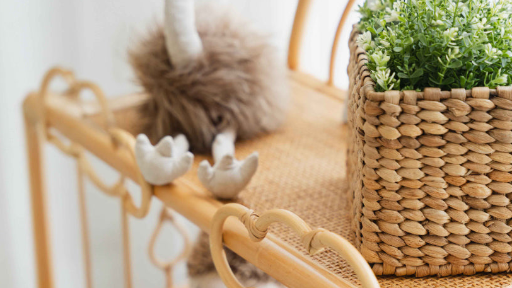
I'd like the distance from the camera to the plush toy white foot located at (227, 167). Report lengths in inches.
38.0 in
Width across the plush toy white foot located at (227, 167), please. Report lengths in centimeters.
6.0 cm
